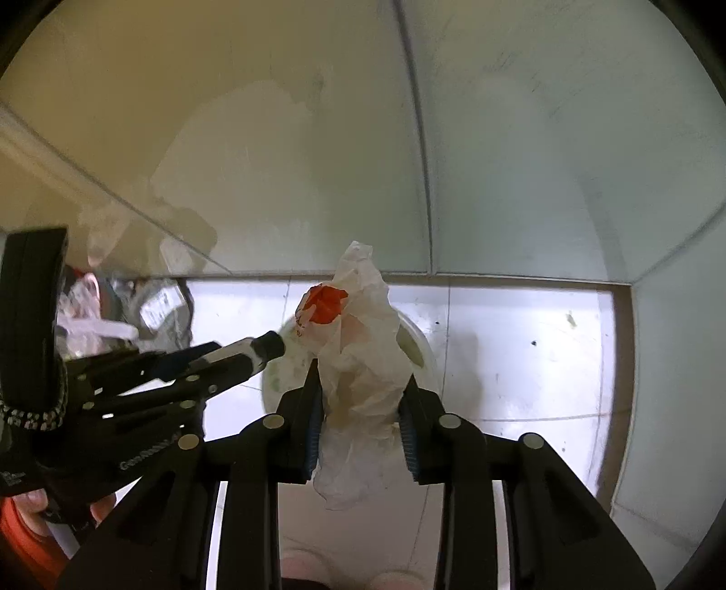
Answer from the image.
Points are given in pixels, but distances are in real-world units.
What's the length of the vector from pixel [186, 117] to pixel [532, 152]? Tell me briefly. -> Estimated: 213 millimetres.
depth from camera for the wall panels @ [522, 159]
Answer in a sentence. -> I'd say 134 millimetres.
